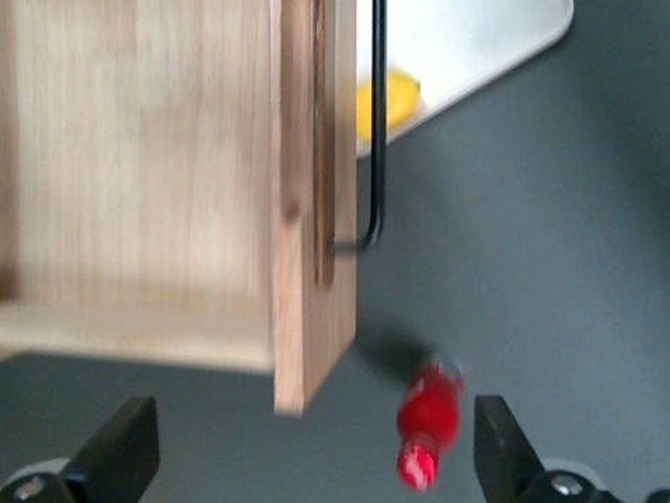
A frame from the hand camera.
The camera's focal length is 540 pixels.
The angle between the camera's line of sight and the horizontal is 74°.
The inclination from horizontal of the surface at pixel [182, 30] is 1°.
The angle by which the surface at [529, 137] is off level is 0°.
